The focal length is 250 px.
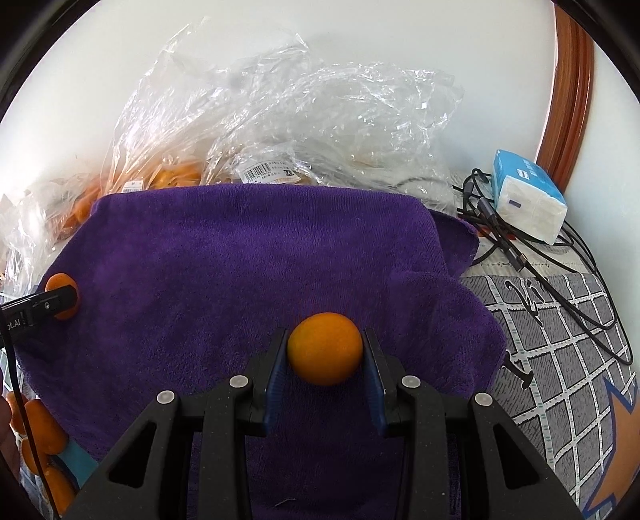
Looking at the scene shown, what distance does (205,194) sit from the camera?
18.4 centimetres

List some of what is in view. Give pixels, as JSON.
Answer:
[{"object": "checked mat", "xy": [560, 340]}]

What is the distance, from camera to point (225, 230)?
7.57 inches

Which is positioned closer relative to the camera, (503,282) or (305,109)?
(503,282)

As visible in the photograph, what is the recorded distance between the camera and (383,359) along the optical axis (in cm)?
8.9

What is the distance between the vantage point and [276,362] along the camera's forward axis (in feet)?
0.290

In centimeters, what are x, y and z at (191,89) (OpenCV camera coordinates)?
(-15.6, -21.3, 19.5)

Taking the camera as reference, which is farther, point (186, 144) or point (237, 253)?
point (186, 144)

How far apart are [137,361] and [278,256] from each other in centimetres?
12.3

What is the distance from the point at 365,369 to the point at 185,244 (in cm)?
17.2

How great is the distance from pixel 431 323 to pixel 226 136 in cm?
27.6

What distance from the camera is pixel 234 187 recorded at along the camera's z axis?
0.594 feet

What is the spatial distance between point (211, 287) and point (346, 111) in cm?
20.6

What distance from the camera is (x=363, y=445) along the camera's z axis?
93mm

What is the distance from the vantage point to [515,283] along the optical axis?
6.21 inches

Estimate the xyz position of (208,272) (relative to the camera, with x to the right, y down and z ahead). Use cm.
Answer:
(-8.3, 0.0, 16.3)

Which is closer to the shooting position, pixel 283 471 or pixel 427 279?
pixel 283 471

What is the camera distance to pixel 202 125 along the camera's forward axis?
0.753 ft
